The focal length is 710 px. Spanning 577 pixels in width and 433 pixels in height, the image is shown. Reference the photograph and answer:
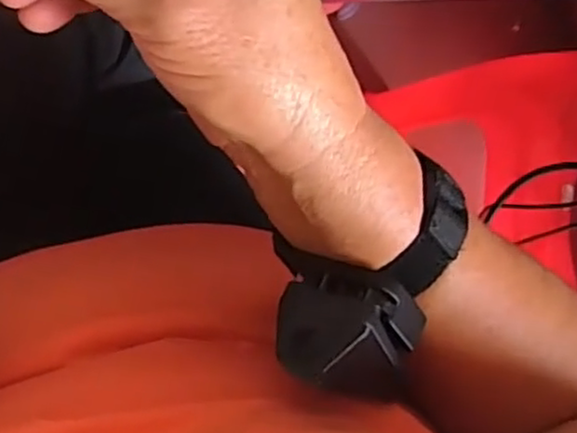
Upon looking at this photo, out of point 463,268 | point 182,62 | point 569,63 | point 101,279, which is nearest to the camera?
point 182,62

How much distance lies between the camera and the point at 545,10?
3.559 feet

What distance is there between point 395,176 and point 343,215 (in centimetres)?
2.1

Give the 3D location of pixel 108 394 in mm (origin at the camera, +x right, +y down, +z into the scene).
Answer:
(-65, 63, 255)

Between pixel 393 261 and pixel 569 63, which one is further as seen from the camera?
pixel 569 63

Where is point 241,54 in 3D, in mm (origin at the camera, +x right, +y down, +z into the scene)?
(-13, -45, 197)

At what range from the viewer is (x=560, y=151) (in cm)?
60.5

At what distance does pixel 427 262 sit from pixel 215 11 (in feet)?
0.39

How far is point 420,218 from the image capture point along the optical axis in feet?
0.81

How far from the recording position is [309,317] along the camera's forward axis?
0.780 feet

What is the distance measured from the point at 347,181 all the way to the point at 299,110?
0.03 metres

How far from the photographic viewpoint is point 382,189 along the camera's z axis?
0.23 metres

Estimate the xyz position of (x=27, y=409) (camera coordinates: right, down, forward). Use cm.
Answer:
(-9.2, 6.8, 24.9)

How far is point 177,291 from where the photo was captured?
0.32 metres

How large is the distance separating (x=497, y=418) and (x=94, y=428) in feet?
0.54

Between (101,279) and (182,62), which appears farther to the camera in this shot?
(101,279)

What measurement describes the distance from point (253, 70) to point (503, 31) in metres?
0.99

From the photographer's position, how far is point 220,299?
0.31 metres

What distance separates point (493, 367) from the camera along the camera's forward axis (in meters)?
0.29

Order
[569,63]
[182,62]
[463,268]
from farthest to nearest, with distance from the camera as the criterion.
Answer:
[569,63], [463,268], [182,62]

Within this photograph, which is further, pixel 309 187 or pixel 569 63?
pixel 569 63

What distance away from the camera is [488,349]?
0.28 metres
